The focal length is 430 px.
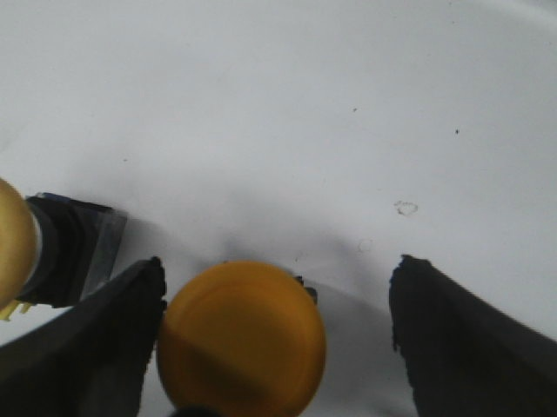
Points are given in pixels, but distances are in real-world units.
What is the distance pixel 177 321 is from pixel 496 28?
0.191 meters

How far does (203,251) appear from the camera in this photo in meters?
0.177

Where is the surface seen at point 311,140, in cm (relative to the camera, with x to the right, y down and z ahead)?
(1.4, -2.1, 18.7)

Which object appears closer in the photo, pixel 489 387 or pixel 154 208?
pixel 489 387

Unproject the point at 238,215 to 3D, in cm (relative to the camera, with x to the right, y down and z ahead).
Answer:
(-1.7, 1.1, 18.0)

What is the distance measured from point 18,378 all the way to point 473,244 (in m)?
0.168

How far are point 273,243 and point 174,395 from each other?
87 mm

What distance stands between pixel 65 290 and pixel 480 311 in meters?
0.124

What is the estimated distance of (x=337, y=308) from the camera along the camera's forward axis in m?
0.174

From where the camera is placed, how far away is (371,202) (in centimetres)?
18.3

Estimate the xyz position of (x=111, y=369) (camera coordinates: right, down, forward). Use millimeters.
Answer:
(-35, 38, 90)

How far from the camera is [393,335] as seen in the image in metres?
0.173

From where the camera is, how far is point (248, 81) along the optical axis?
0.191 meters

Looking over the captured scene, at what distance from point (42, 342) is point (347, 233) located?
0.127 m

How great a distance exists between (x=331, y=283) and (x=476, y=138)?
0.297ft

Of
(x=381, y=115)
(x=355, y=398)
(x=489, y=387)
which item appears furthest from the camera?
(x=381, y=115)

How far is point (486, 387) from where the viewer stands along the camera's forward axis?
8.0cm

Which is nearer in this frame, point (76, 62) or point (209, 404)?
point (209, 404)

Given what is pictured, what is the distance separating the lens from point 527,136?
190 mm

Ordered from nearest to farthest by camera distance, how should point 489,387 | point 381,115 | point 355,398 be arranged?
1. point 489,387
2. point 355,398
3. point 381,115

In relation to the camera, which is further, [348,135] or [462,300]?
[348,135]

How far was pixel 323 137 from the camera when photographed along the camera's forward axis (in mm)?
187

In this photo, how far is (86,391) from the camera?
0.080 meters
